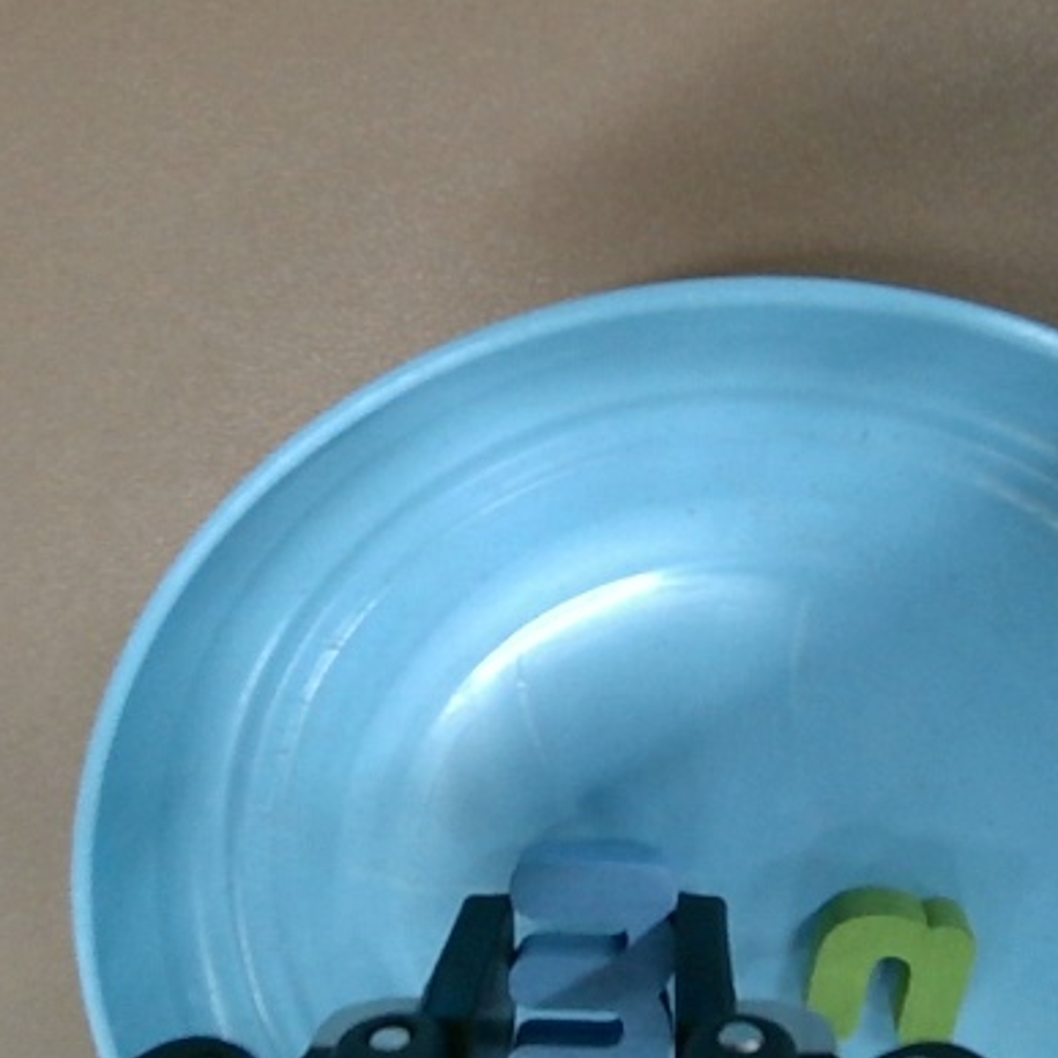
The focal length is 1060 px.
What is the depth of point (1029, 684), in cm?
15.5
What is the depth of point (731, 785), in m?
0.164
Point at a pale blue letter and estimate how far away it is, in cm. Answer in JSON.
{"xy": [589, 917], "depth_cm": 15.5}
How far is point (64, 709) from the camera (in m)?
0.178
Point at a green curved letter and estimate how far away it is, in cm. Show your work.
Position in the image: (892, 963)
Endpoints: (807, 966), (974, 966)
Apparent size = 974 − 807 = 167 px
Actual size ≈ 2.5 cm
Distance = focal length × actual size ÷ apparent size = 1060 × 2.5 ÷ 167 = 15.9 cm
